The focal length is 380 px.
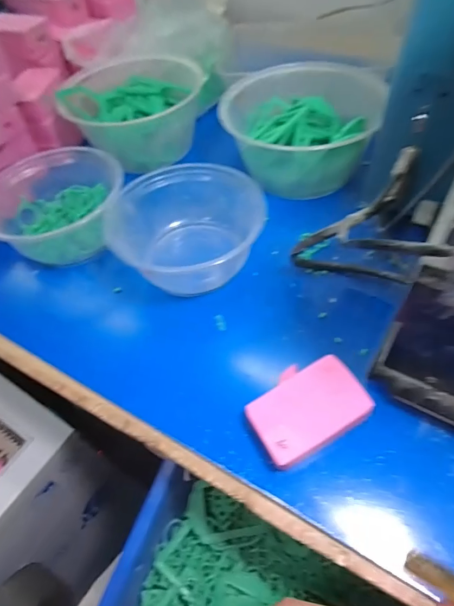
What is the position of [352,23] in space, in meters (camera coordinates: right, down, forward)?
(0.199, -0.444, 0.617)

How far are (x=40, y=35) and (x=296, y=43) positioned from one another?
0.391 metres

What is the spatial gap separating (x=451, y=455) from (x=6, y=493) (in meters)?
0.427

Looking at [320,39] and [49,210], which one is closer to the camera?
[49,210]

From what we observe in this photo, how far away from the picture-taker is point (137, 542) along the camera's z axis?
0.309 meters

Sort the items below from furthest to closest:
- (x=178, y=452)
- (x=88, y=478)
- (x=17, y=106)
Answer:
(x=88, y=478) > (x=17, y=106) > (x=178, y=452)

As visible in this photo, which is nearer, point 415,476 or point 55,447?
point 415,476

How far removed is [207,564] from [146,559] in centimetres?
5.2

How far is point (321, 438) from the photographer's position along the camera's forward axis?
9.52 inches

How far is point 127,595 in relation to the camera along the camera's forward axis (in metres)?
0.304

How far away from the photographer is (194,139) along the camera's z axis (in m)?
0.491

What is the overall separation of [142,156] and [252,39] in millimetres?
323

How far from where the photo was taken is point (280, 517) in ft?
0.780

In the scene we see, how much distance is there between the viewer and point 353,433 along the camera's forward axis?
26.0cm

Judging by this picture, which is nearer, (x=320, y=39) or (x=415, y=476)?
(x=415, y=476)

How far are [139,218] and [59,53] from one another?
0.941 ft

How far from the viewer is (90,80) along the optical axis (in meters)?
0.483

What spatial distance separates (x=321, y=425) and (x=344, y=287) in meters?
0.135

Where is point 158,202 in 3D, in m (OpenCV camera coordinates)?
(-0.066, -0.096, 0.371)

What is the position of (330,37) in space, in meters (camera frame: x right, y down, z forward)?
(0.168, -0.432, 0.632)

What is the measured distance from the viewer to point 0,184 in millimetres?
385

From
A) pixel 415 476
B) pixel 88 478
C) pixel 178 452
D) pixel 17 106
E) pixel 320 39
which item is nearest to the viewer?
pixel 415 476

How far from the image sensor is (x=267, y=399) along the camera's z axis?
25.9 cm
